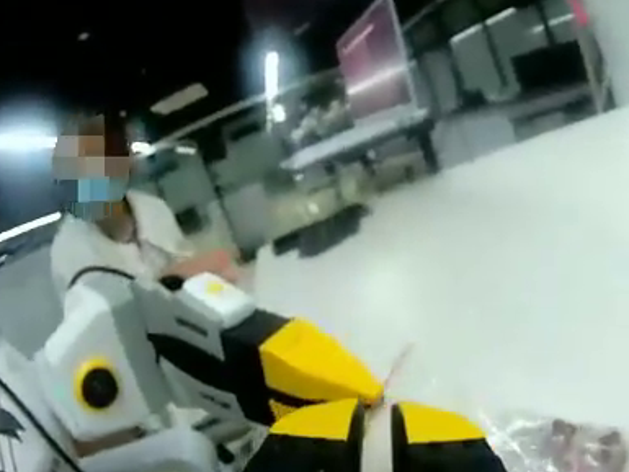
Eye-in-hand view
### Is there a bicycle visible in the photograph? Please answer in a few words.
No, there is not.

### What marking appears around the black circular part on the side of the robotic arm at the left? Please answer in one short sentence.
A yellow ring surrounds the black circular part.

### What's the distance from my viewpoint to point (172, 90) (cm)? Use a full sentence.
The distance between the lens and point (172, 90) is 349.7 centimeters.

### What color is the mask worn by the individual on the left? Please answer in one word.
Blue

